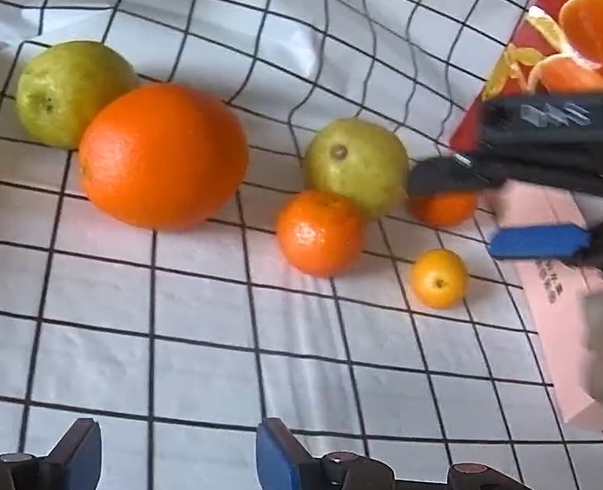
> Would you say pixel column 459, row 445 is behind pixel column 299, row 1, depth-wise, from the camera's view? Return JSON.
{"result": false}
> the camera and pixel column 498, row 175 less than 20 inches apart? Return JSON.
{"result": true}
> the camera and pixel column 539, row 482 less than 22 inches apart? Return JSON.
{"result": true}
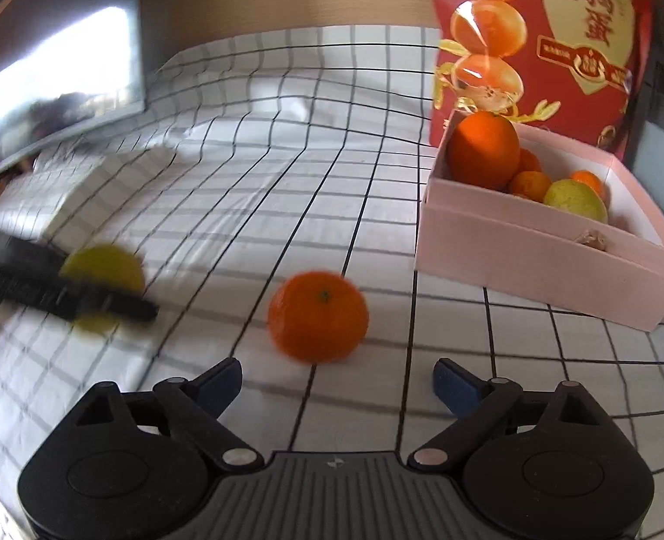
> Would you say pixel column 331, row 438 is behind pixel column 414, row 188, depth-wise, from the camera's view? Return JSON.
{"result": false}
> the camera and pixel column 336, row 13 less than 9.8 inches apart? Return JSON.
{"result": false}
> the camera and pixel column 573, row 178 less than 8 inches apart? Return JSON.
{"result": false}
